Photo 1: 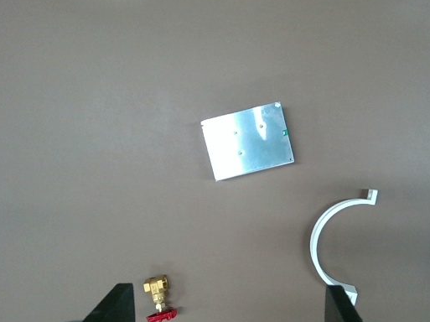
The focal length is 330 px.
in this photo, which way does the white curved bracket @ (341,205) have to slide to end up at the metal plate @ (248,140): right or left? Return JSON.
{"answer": "left"}

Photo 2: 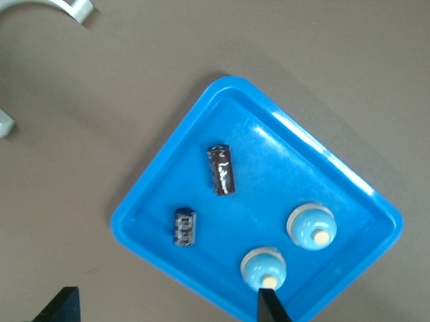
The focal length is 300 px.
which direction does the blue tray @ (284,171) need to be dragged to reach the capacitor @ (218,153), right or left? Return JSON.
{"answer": "left"}

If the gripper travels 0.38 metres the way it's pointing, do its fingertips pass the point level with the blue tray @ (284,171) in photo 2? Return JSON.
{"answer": true}

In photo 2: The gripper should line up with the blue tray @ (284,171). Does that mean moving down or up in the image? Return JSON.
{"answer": "up"}

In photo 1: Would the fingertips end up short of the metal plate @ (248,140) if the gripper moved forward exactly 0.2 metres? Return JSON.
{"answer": true}

